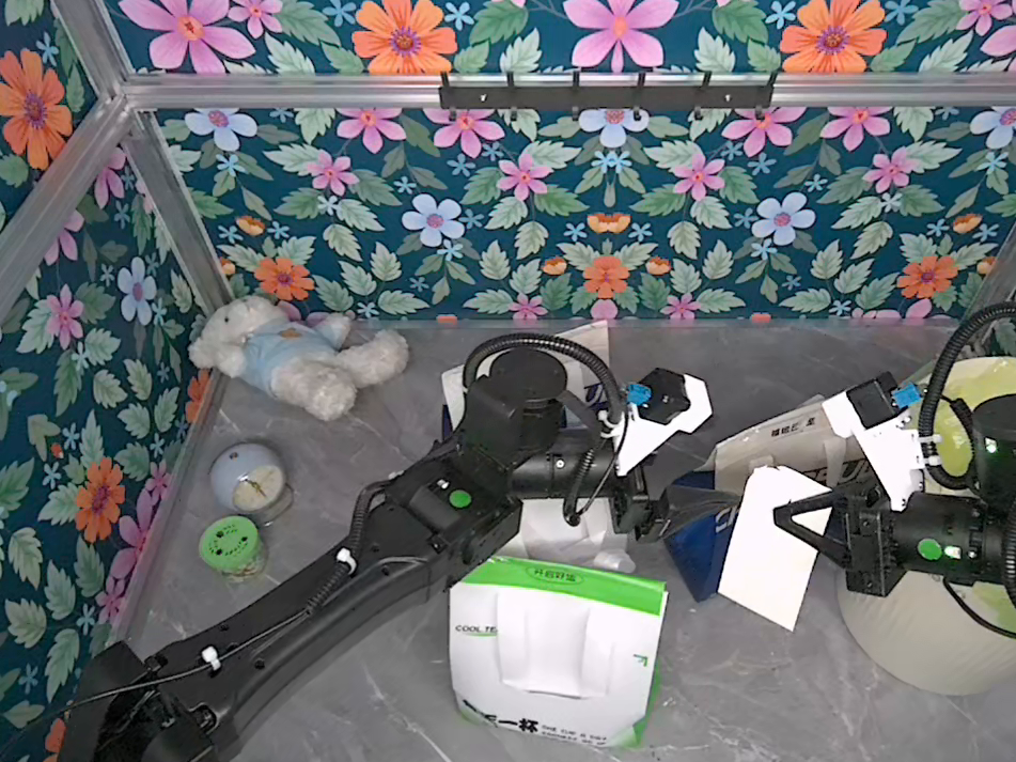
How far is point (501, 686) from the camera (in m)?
0.763
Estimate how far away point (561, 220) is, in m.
1.119
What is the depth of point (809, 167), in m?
1.060
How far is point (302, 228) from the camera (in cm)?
112.9
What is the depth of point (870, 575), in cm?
53.8
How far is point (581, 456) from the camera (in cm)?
60.4
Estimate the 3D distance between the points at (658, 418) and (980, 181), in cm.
78.1
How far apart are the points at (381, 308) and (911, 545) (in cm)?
91.9
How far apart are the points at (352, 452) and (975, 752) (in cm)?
82.8
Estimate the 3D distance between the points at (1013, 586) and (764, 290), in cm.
79.9
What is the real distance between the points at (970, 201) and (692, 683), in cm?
76.3
